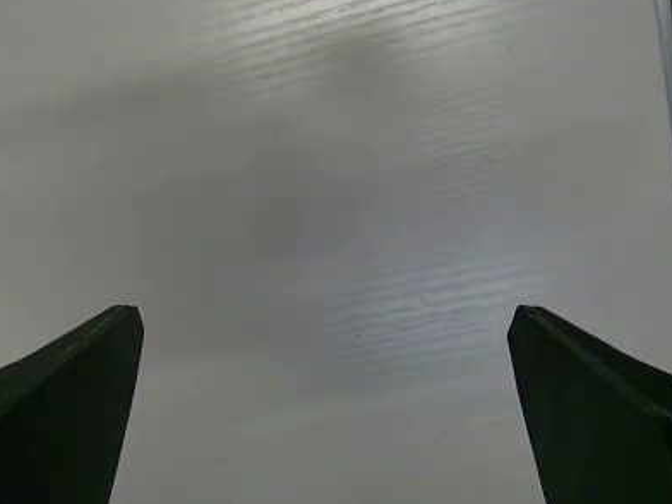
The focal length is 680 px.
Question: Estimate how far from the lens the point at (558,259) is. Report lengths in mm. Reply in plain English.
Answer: The z-distance from the camera to the point at (558,259) is 272mm.

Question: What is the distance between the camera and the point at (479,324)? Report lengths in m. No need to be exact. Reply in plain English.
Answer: The range from the camera to the point at (479,324) is 0.28m.

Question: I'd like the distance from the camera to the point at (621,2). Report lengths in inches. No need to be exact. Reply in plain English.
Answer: The point at (621,2) is at a depth of 10in.

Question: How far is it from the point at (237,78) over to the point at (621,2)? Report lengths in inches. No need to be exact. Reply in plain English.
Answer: The distance from the point at (237,78) to the point at (621,2) is 6in.

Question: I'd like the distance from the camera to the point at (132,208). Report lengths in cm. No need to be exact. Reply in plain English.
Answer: The camera sees the point at (132,208) at a depth of 27cm.

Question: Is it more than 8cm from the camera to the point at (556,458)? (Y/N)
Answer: Y

